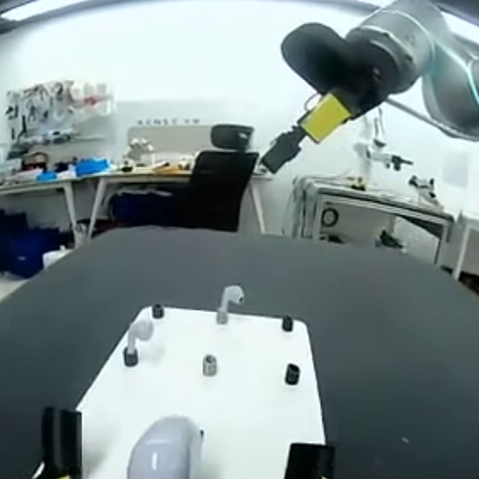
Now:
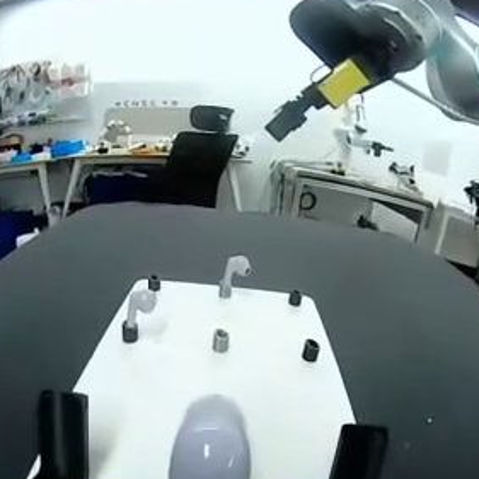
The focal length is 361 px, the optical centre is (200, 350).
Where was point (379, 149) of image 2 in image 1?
[398, 162]
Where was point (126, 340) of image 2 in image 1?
[127, 363]
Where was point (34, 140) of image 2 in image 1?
[59, 158]
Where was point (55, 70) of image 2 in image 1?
[77, 90]
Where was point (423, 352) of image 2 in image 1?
[411, 373]
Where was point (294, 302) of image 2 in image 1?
[286, 327]
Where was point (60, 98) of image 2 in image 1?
[83, 116]
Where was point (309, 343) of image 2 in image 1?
[290, 368]
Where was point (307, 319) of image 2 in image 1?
[297, 344]
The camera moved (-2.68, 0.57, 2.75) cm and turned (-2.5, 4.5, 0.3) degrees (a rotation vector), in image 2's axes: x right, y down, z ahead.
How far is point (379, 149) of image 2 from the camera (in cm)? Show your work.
Match in image 1: (398, 162)
Lens distortion: too large to triangulate
Depth by eye: about 208.6 cm
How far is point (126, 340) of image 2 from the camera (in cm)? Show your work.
Match in image 1: (127, 363)
Lens distortion: small
With the camera's turn undone = (127, 363) rotated by (2.5, -4.5, -0.3) degrees = (97, 348)
Parallax in x = 97 - 126 = -29 px
Pixels from centre = 97 - 200 = -103 px
Depth = (focal length * move right - pixels from centre * move ahead) / parallax = (361 * (-2.68) - (-103) * 2.75) / (-29) = (-967.48 - (-283.25)) / (-29) = -684.23 / (-29) = 23.6 cm
